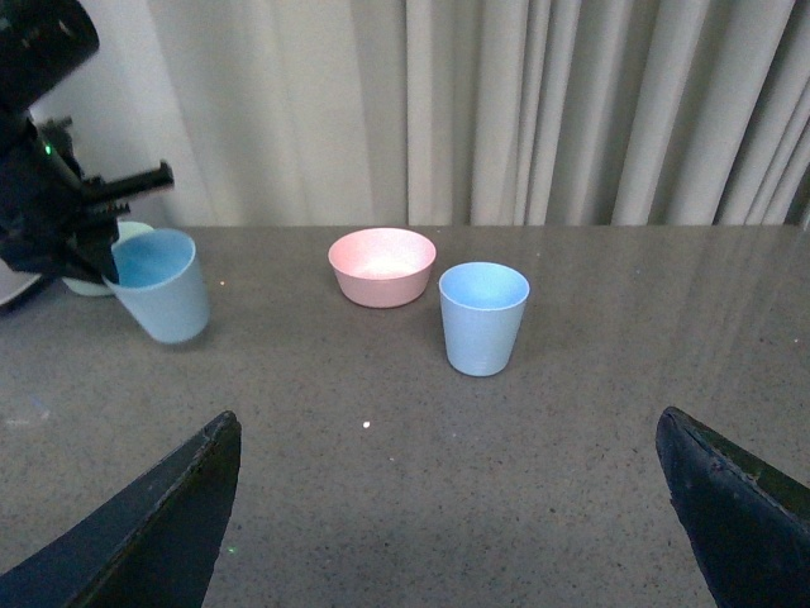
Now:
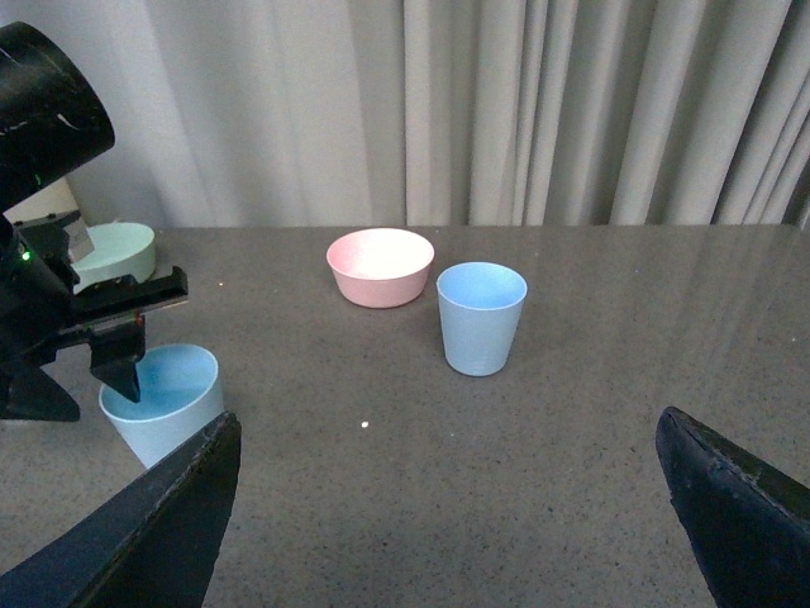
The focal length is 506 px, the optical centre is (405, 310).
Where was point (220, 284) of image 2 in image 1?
[222, 283]
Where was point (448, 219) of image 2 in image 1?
[450, 219]
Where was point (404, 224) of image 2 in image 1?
[406, 224]
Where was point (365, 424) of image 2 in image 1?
[366, 424]
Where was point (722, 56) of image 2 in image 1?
[724, 56]
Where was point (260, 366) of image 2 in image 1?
[261, 366]
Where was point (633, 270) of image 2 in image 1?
[635, 270]
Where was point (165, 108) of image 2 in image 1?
[167, 107]
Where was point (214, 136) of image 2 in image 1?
[216, 135]
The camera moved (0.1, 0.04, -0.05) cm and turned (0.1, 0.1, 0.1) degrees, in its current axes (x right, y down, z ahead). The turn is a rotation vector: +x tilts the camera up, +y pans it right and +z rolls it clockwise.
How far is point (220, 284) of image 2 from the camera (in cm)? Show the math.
Match in image 1: (222, 283)
Lens distortion: small
Without the rotation = (222, 283) rotated by (-0.1, -0.1, -0.1) degrees = (221, 284)
Parallax in x = 221 - 220 = 1 px, too small to triangulate
Depth ≈ 61.0 cm
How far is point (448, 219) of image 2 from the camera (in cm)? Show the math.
Match in image 1: (450, 219)
Lens distortion: small
Without the rotation = (450, 219) rotated by (-0.1, -0.1, -0.1) degrees = (449, 220)
Parallax in x = 449 - 448 = 1 px, too small to triangulate
Depth ≈ 75.1 cm
